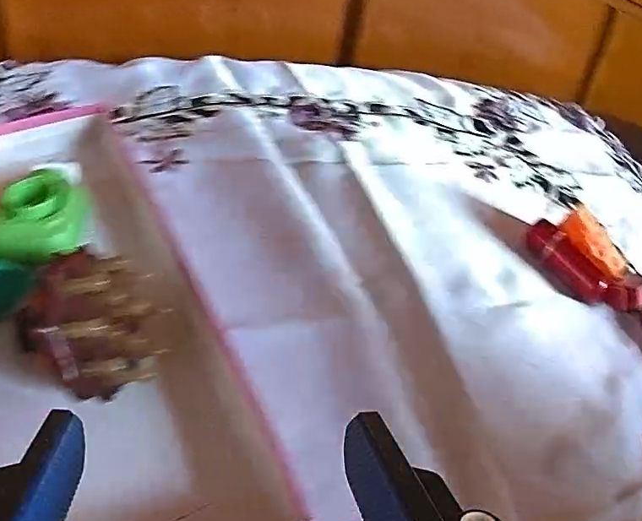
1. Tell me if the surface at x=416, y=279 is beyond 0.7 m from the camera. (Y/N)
N.
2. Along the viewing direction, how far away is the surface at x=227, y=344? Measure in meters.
0.208 m.
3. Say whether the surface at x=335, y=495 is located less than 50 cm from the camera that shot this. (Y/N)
Y.
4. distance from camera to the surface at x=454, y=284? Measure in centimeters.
32.0 cm.
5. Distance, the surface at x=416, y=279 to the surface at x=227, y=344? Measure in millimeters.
146 mm.
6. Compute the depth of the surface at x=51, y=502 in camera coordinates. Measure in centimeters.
7.9 cm.
